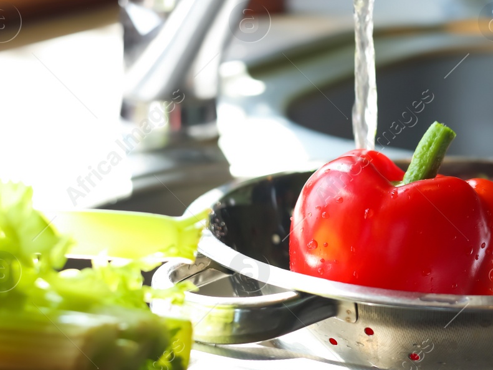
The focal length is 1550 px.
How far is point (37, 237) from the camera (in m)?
0.456
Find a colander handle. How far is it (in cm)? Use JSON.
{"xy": [238, 308], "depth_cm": 51.6}
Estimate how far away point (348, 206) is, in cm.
56.2
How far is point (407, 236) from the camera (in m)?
0.554
